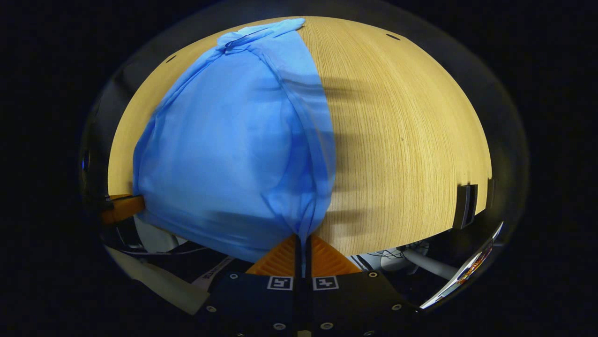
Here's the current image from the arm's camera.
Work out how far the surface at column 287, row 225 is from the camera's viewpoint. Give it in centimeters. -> Approximately 13.1 cm
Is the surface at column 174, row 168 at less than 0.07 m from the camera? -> No
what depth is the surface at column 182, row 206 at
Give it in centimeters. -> Approximately 13.9 cm
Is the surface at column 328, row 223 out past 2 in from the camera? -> Yes
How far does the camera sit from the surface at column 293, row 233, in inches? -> Approximately 5.2 in
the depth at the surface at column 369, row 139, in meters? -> Approximately 0.137 m
